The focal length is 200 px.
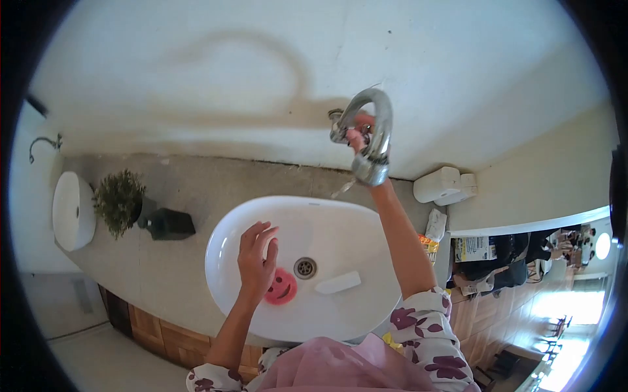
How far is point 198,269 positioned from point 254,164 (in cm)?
36.6

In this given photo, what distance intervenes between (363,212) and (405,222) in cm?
15.8

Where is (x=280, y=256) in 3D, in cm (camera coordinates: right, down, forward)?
(-9.7, 16.2, 51.1)

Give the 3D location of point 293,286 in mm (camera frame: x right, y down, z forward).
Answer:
(-60, 230, 470)

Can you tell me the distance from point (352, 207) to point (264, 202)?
20.9 cm

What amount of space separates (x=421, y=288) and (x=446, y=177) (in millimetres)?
326

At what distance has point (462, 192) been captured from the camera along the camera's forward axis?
1.559 ft

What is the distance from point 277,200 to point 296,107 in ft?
0.727

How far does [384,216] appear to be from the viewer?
0.354 metres

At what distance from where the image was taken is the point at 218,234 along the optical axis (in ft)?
1.344

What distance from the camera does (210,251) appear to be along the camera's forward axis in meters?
0.397

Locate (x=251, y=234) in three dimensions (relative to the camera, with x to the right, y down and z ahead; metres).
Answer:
(-0.123, 0.072, 0.361)

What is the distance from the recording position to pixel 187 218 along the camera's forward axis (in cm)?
52.5

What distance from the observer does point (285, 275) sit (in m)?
0.477

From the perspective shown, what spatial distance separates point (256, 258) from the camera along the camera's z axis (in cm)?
33.4

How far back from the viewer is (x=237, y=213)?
437 millimetres

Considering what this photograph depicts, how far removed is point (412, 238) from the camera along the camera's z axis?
0.313 m

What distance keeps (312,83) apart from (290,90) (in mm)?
44
